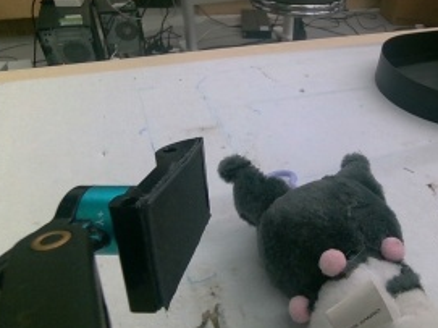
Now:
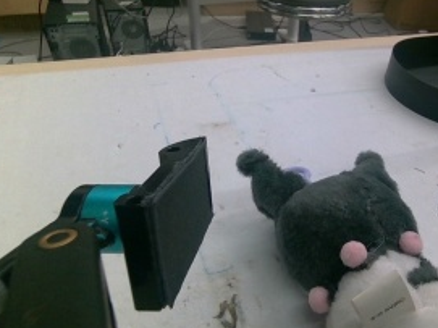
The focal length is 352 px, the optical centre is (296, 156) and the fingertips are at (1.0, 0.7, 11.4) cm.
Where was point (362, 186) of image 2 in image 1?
[344, 191]
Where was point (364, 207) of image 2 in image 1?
[344, 213]
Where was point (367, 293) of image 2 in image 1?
[342, 305]
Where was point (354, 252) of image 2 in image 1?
[333, 261]
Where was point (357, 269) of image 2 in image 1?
[336, 277]
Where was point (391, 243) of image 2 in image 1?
[372, 249]
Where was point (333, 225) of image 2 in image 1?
[312, 233]
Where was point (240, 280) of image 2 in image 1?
[223, 288]
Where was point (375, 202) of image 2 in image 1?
[356, 208]
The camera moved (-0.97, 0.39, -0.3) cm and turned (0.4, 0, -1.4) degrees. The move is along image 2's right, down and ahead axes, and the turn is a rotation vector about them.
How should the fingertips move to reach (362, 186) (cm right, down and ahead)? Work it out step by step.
In image 1: (344, 191)
Lens distortion: small
Without the rotation = (344, 191) rotated by (-0.4, 0, 1.4) degrees = (343, 195)
Disparity in x = 343 - 362 = -19 px
Pixels from centre = 343 - 296 = 47 px
Depth = (focal length · move right - pixels from centre · move ahead) / disparity = (352 · (-0.97) - 47 · (-0.3)) / (-19) = (-341.44 - (-14.1)) / (-19) = -327.34 / (-19) = 17.2 cm
Right of the camera = (x - centre x) · depth / focal length = (362 - 296) · 17.2 / 352 = 3.2 cm
Down from the camera = (y - centre y) · depth / focal length = (186 - 156) · 17.2 / 352 = 1.5 cm
Offset = (right, down, depth) - fingertips = (3.2, 1.5, 17.2) - (1.0, 0.7, 11.4) = (2.2, 0.8, 5.8) cm
Would the fingertips close on that exact spot? no
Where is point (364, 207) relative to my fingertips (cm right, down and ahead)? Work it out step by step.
In image 1: (344, 213)
Lens distortion: small
Without the rotation = (344, 213) rotated by (-0.4, 0, 1.4) degrees = (343, 217)
Disparity in x = 343 - 364 = -21 px
Pixels from centre = 343 - 296 = 47 px
Depth = (focal length · move right - pixels from centre · move ahead) / disparity = (352 · (-0.97) - 47 · (-0.3)) / (-21) = (-341.44 - (-14.1)) / (-21) = -327.34 / (-21) = 15.6 cm
Right of the camera = (x - centre x) · depth / focal length = (364 - 296) · 15.6 / 352 = 3.0 cm
Down from the camera = (y - centre y) · depth / focal length = (207 - 156) · 15.6 / 352 = 2.3 cm
Offset = (right, down, depth) - fingertips = (3.0, 2.3, 15.6) - (1.0, 0.7, 11.4) = (2.0, 1.6, 4.2) cm
Would the fingertips close on that exact spot? no
